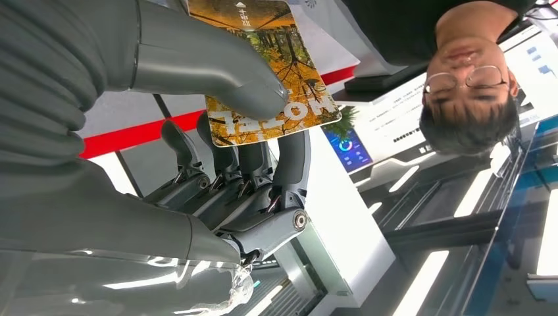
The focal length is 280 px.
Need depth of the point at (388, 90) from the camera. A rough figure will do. 91 centimetres from the camera.
